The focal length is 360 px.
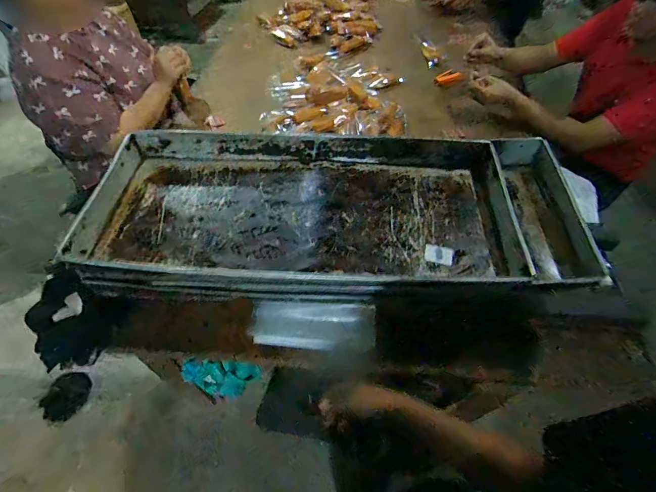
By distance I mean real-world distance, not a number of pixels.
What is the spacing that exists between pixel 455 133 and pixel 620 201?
607mm

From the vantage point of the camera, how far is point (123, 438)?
51.51 inches

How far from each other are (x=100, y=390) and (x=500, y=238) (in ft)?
4.992

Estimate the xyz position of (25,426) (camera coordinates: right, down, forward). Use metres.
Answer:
(-1.267, 0.756, 1.486)

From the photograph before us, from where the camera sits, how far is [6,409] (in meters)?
1.477

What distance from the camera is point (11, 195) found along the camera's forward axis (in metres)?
1.637

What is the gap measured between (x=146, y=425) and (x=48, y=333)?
2.719ft

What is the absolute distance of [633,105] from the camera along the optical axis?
0.903 m

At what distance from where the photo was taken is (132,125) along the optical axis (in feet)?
3.680

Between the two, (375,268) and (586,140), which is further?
(586,140)

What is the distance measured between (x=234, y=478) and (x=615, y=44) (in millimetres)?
1786

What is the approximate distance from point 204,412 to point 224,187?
3.171 ft

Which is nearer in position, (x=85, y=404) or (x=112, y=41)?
(x=112, y=41)

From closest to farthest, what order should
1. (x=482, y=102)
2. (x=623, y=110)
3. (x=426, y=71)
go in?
(x=623, y=110) → (x=482, y=102) → (x=426, y=71)

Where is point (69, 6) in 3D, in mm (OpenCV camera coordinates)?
(-741, -685, 1018)

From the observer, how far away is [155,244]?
70.7 cm

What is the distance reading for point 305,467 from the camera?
1.240 metres

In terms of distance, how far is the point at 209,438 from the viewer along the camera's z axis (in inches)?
51.91

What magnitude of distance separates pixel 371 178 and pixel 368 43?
33.72 inches

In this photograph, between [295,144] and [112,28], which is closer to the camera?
[295,144]

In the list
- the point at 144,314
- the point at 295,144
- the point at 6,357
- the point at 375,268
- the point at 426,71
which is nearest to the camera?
the point at 375,268

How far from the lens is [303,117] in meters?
1.085

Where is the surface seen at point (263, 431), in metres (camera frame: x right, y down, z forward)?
(-0.238, 0.684, 1.312)
